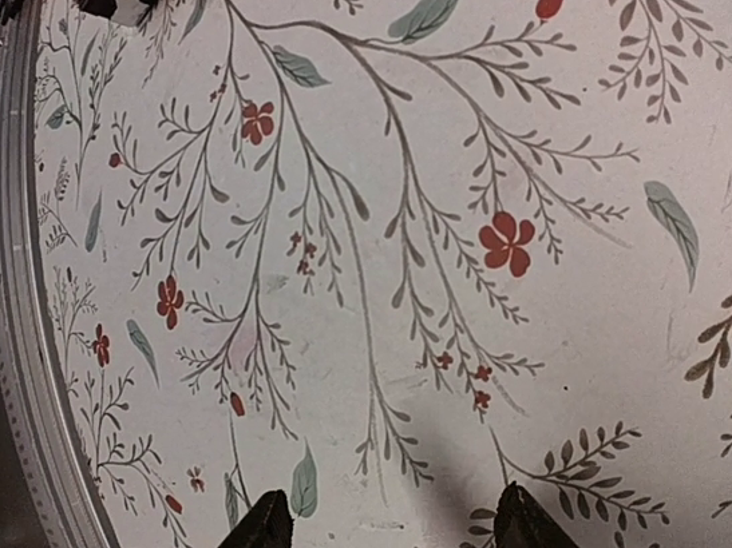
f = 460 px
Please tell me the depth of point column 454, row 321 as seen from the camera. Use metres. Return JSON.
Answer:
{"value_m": 0.108}
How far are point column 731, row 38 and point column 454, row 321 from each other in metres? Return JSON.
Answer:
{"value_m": 0.099}
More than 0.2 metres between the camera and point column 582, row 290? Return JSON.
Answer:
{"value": false}
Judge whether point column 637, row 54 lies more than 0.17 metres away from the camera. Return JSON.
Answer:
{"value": false}
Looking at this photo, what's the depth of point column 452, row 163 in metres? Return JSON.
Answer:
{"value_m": 0.108}
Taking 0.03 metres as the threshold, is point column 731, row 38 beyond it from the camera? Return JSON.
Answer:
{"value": true}
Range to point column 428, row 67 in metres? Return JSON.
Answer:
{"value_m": 0.111}
